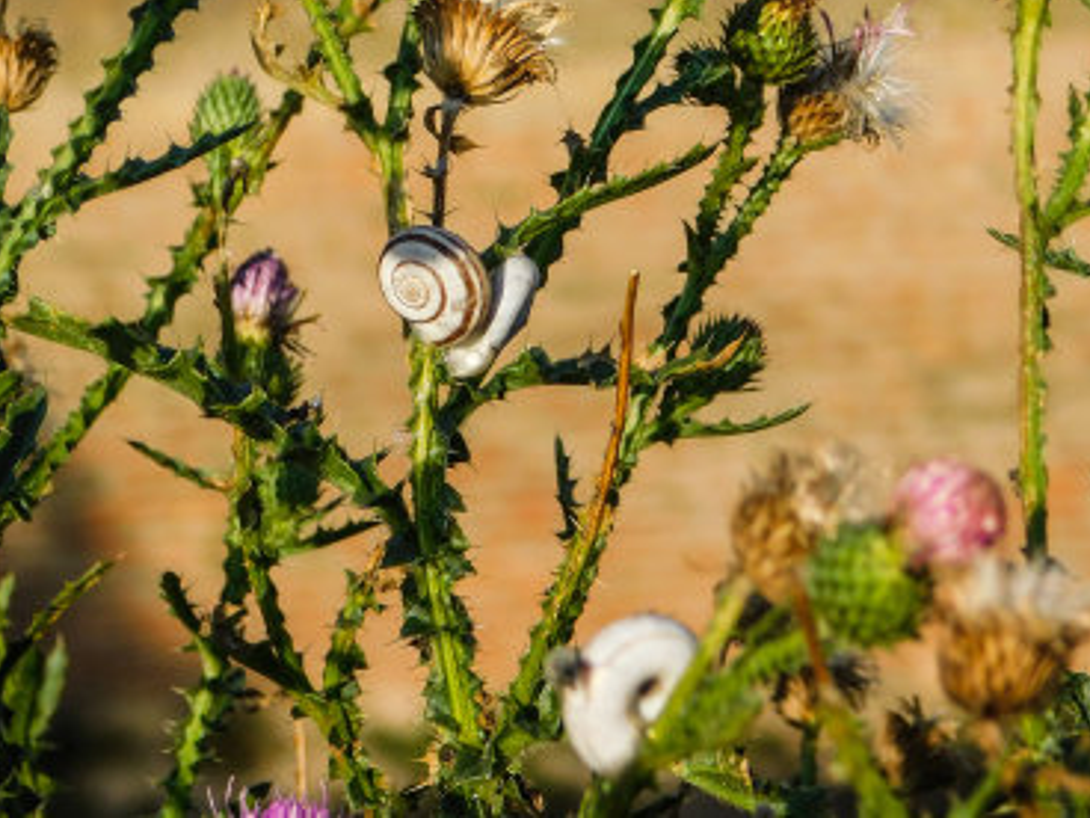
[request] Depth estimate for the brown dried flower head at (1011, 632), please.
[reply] Approx. 34.0 centimetres.
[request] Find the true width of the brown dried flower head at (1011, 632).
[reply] Approx. 1.6 centimetres.
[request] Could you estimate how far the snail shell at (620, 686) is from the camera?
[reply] Approx. 36.0 centimetres.
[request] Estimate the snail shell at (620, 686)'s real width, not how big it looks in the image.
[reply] Approx. 1.6 centimetres.
